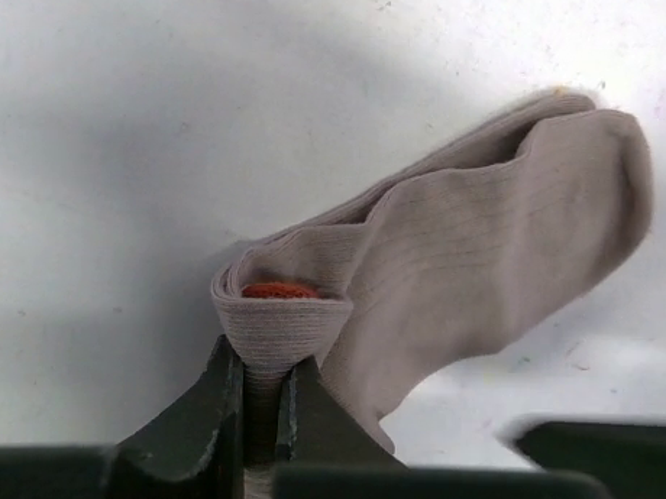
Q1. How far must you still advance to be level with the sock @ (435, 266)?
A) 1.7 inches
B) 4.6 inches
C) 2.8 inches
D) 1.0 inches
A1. A

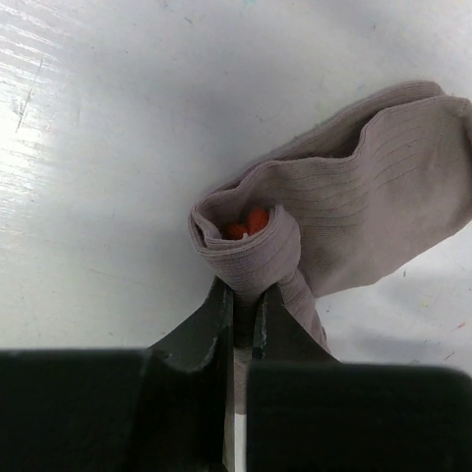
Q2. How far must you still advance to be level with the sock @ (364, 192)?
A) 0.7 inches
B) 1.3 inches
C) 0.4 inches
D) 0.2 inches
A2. B

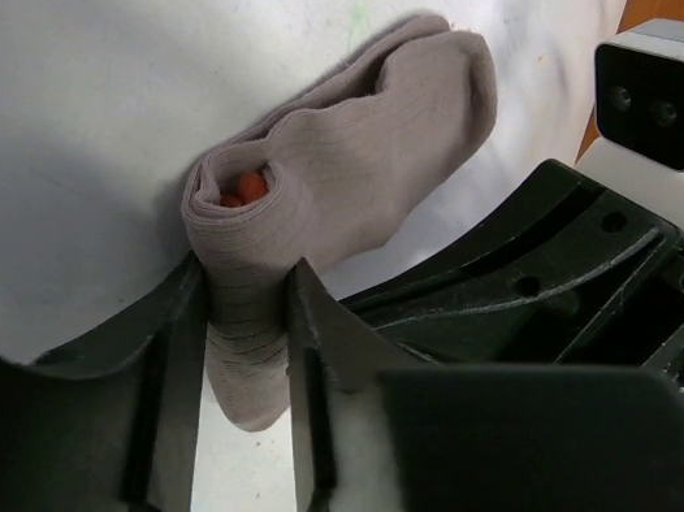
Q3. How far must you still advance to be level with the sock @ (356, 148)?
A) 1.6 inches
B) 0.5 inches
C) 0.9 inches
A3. A

